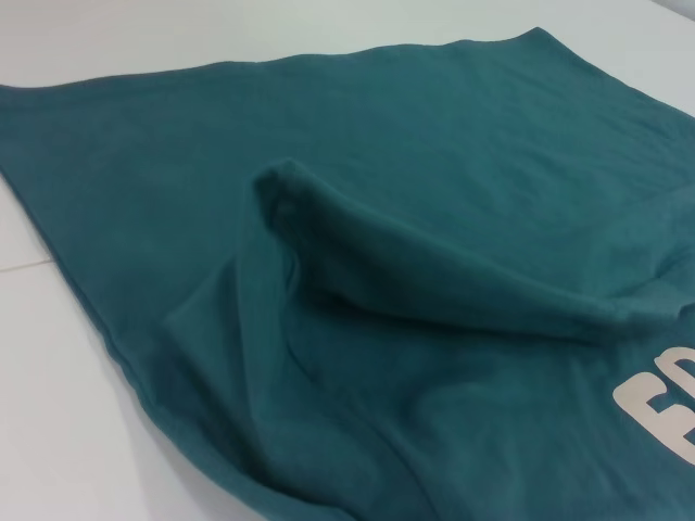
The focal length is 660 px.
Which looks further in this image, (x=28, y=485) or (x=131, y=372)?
(x=131, y=372)

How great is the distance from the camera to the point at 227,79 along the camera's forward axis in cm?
48.7

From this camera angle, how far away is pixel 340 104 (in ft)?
1.598

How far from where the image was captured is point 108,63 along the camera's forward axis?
0.481m

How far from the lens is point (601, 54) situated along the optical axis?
26.51 inches

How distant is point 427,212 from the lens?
0.393 metres

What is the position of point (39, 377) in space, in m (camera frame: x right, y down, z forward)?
(-0.119, 0.044, 0.263)

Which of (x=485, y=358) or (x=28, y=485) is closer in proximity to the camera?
(x=28, y=485)

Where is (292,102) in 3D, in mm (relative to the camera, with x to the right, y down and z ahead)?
(-34, -117, 477)

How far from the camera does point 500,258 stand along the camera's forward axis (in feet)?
1.200

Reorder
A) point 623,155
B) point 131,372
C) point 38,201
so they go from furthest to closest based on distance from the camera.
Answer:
point 623,155
point 38,201
point 131,372

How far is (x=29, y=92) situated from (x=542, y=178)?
0.337 meters

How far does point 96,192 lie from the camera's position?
358 mm

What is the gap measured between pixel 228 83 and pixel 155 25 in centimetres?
11.6

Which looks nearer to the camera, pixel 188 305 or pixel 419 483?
pixel 419 483

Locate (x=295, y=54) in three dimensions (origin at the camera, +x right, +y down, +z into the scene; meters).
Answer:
(-0.037, -0.174, 0.548)

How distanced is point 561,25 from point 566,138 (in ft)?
0.953

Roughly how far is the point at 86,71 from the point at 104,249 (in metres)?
0.201

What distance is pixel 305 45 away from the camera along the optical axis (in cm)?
56.9

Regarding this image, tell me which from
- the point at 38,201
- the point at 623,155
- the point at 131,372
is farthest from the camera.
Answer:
the point at 623,155

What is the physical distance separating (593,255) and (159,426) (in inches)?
10.18

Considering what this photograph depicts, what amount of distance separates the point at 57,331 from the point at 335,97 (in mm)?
287

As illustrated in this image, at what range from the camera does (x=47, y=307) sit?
29.2 centimetres
